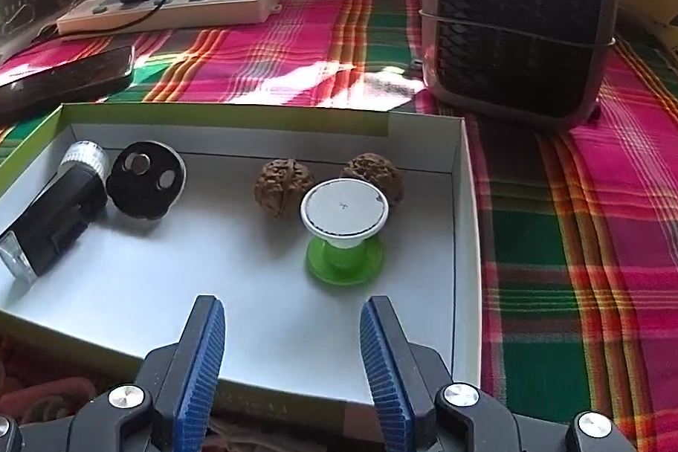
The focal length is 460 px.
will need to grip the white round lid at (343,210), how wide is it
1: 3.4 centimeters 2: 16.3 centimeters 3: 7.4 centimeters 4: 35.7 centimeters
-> 1: 3.4 centimeters
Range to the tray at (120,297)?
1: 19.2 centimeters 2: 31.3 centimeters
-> 1: 19.2 centimeters
